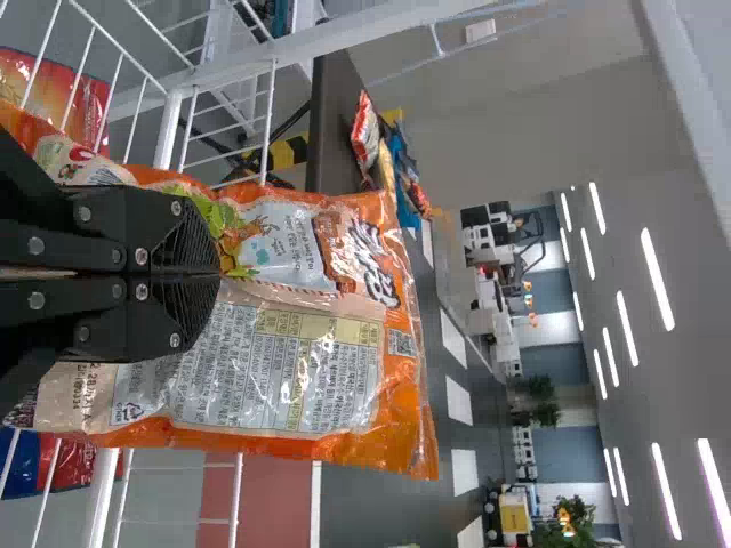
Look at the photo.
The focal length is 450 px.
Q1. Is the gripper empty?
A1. No, it isn't.

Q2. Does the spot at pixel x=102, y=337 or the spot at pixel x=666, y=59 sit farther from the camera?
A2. Of the spot at pixel x=102, y=337 and the spot at pixel x=666, y=59, the one farther from the camera is the spot at pixel x=666, y=59.

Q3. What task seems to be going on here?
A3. A gripper is picking up or placing a packaged snack bag.

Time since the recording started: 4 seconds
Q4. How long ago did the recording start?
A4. 4 seconds ago

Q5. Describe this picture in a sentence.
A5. A black gripper holds an orange snack bag beside white wire racks in a large indoor space with rows of ceiling lights, seen sideways.

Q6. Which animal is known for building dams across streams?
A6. The beaver

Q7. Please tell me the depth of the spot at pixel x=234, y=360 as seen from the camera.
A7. The camera depth at the spot at pixel x=234, y=360 is 157 millimetres.

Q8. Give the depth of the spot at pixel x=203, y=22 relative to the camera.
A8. The spot at pixel x=203, y=22 lies at roughly 2029 millimetres from the camera.

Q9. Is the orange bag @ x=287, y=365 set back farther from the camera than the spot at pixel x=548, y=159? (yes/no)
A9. no

